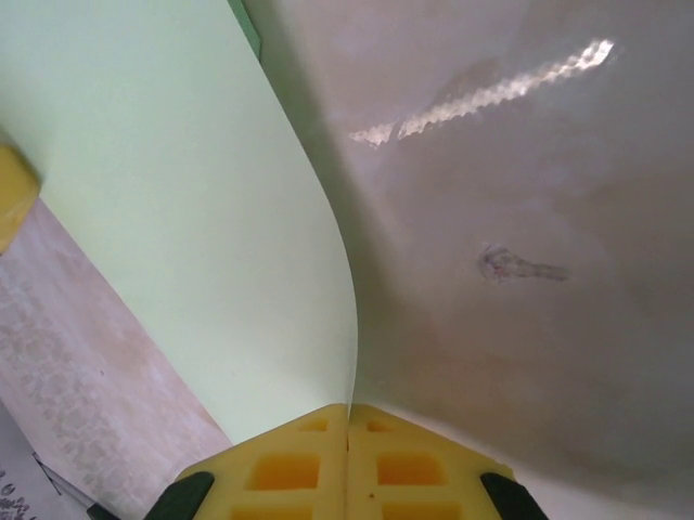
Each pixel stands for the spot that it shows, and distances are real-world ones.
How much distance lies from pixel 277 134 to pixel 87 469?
16.37 inches

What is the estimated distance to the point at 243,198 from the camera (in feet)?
0.319

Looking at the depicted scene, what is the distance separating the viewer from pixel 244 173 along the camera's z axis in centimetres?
9.3

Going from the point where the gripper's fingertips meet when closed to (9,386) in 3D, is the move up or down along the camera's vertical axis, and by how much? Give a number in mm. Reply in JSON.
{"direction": "down", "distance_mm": 89}

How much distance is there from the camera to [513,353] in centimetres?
7.6

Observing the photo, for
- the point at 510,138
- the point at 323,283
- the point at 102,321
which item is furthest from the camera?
the point at 102,321

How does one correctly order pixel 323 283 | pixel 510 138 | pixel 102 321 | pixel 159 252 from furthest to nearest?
pixel 102 321, pixel 159 252, pixel 323 283, pixel 510 138

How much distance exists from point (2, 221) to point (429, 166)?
108 mm

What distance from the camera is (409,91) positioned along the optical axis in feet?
0.220

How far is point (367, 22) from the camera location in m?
0.066

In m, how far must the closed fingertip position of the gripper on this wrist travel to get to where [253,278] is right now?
0.043

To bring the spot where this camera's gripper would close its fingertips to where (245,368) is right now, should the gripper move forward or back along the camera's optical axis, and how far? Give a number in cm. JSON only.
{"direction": "forward", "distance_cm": 3.7}

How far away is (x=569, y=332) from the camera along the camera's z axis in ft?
0.224

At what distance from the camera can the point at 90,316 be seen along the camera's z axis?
19.7cm

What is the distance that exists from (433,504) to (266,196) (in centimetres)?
6.6

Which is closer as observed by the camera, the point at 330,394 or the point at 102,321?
the point at 330,394

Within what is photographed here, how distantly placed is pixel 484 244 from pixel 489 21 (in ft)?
0.107

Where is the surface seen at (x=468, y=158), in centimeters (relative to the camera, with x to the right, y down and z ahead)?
(1.9, -1.6, 6.6)

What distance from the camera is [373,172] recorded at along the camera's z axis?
77mm

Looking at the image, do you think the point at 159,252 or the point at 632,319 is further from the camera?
the point at 159,252

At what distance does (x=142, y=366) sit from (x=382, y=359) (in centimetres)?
13.3

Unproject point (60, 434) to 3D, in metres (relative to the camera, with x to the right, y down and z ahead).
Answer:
(-0.258, 0.153, 0.378)

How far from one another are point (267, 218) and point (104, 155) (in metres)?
0.051

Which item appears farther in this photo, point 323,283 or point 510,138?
point 323,283

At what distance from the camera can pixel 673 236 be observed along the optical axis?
5.5 cm

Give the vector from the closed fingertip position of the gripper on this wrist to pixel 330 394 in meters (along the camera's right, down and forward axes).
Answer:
(-0.005, -0.001, 0.019)

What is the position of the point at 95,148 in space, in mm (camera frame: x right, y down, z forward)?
(-66, -30, 111)
